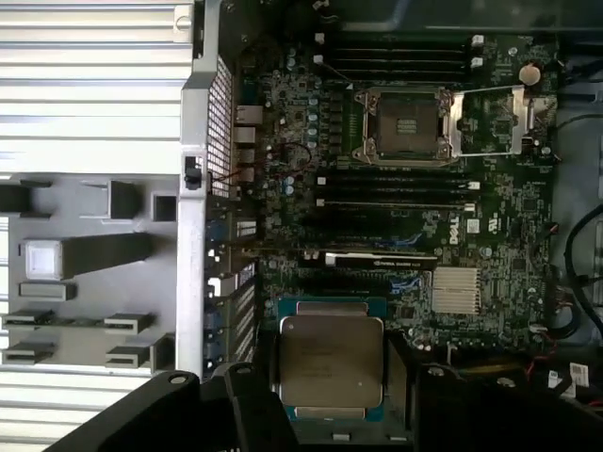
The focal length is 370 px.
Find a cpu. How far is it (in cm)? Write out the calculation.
Position in the image: (329, 360)
Edge pixels: (329, 418), (330, 298)
Span in the image = √((330 − 329)² + (418 − 298)²) = 120 px
Real span ≈ 5.0 cm
Depth = focal length × real span / span in the image = 370 × 5.0 / 120 = 15.4 cm
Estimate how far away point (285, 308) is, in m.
0.158
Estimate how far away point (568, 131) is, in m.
0.371
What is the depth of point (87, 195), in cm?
39.8
